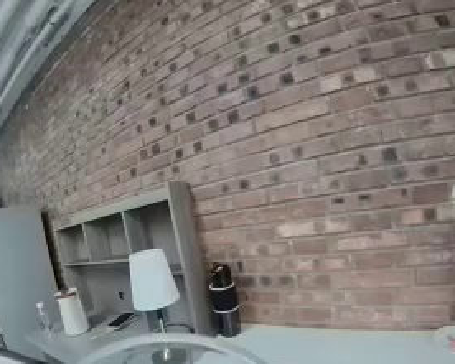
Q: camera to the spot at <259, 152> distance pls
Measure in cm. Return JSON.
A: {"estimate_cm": 86}
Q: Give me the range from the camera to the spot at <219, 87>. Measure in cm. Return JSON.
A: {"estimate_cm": 92}
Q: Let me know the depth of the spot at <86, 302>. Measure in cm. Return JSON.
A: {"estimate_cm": 121}
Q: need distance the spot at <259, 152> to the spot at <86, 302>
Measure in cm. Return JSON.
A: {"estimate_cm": 128}
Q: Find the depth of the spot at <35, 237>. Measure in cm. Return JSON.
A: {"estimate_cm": 136}
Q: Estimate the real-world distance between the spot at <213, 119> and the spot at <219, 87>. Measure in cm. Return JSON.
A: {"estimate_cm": 12}
